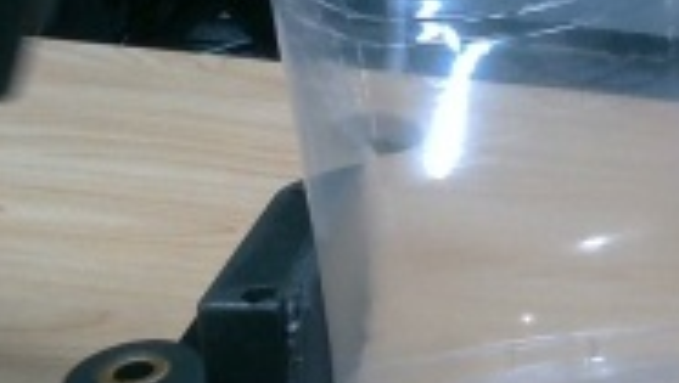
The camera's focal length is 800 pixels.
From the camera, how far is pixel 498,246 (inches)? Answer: roughly 2.7 inches
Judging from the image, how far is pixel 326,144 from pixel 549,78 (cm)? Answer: roughly 2.2 centimeters
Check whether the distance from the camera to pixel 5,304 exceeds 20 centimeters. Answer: yes
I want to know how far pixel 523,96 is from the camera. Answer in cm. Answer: roughly 6.7 centimeters
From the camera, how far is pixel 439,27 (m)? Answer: roughly 0.068 meters
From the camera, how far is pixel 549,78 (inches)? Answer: roughly 2.6 inches
